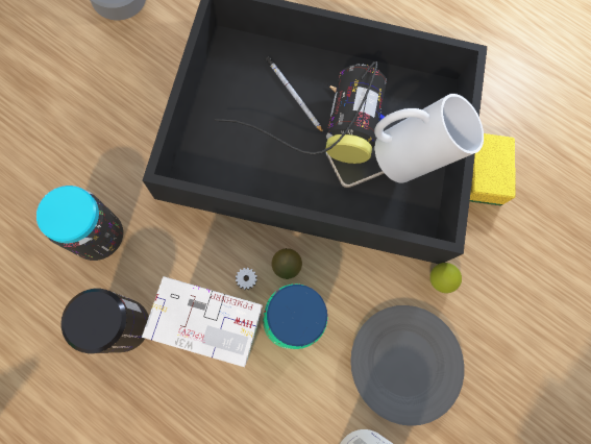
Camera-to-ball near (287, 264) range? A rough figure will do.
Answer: ~60 centimeters
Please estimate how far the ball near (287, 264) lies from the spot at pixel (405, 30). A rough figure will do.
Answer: ~36 centimeters
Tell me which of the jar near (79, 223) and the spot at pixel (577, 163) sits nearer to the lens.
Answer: the jar near (79, 223)
